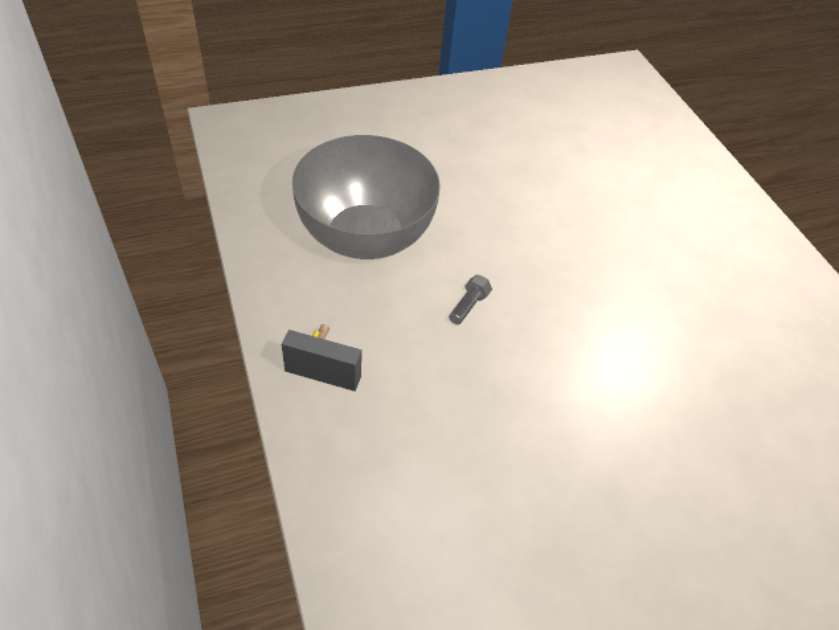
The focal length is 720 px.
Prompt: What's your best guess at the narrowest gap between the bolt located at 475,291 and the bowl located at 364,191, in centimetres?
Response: 9.3

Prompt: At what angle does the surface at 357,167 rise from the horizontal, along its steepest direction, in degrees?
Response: 64

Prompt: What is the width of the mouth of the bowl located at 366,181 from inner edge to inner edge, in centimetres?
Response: 20.4

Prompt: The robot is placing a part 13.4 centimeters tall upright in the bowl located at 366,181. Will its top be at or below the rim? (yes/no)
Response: no

